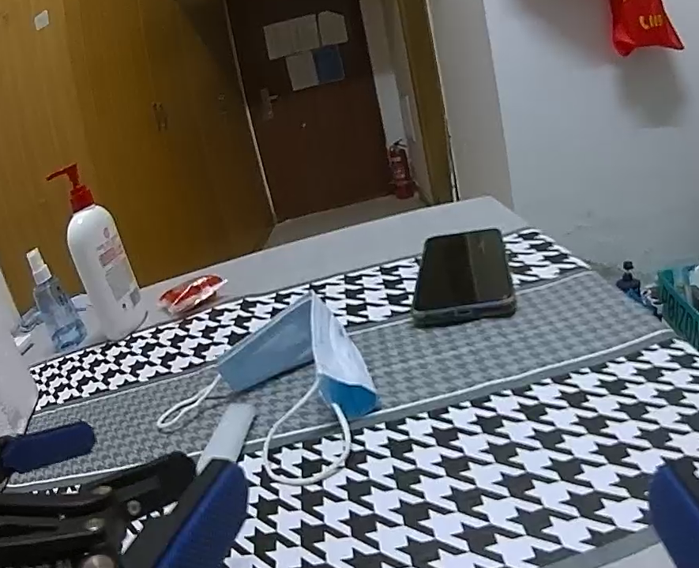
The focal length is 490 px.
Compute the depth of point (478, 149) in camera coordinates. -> ~1658 millimeters
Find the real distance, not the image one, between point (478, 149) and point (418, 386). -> ~1532 millimeters
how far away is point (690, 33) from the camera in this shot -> ~1138 millimeters
